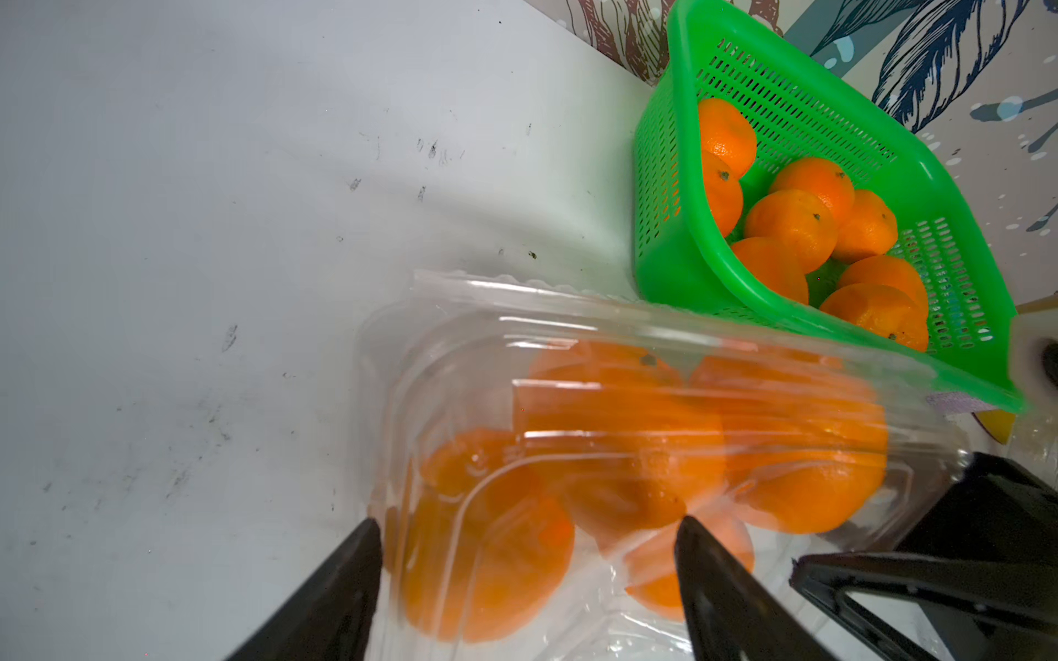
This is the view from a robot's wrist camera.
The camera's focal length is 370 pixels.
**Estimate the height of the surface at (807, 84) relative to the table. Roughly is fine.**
9 cm

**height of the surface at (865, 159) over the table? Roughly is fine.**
7 cm

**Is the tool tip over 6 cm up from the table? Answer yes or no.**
Yes

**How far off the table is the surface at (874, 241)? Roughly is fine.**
5 cm

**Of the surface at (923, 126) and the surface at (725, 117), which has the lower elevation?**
The surface at (725, 117)

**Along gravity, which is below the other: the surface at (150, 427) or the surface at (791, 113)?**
The surface at (150, 427)

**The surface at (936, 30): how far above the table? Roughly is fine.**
15 cm

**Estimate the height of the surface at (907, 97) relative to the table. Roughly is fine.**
10 cm

